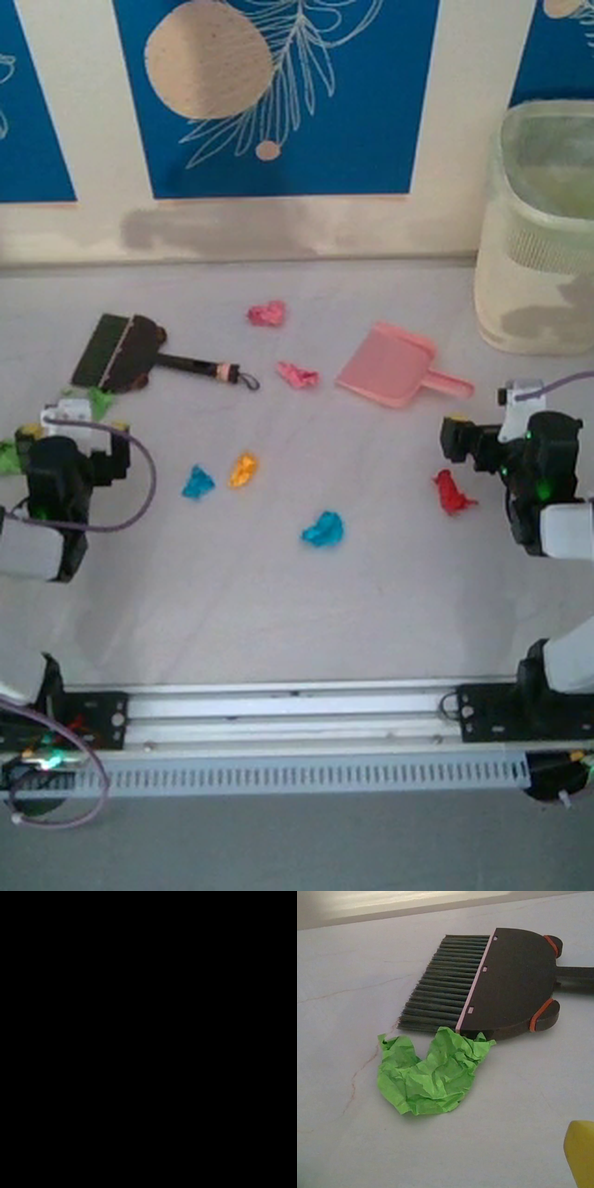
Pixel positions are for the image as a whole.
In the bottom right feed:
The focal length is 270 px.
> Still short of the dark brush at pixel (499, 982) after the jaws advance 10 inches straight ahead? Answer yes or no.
No.
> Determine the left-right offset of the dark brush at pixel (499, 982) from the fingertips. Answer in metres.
Right 0.061 metres.
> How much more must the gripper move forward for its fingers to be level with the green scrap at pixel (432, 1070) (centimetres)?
7.8 centimetres.
